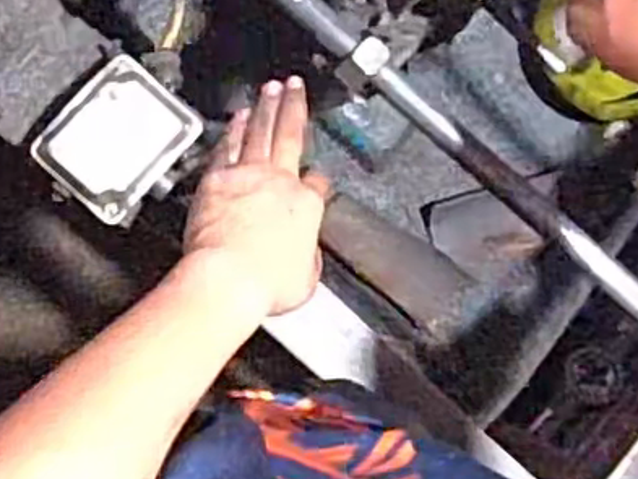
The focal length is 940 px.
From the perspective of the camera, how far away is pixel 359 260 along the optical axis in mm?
1069

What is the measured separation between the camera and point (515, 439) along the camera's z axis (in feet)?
3.655

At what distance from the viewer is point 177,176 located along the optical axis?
596 mm

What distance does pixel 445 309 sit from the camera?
1104 mm

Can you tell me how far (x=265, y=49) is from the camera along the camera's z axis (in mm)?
905

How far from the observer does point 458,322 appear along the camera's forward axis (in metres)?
1.109

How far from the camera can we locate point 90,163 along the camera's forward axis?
56.7 cm
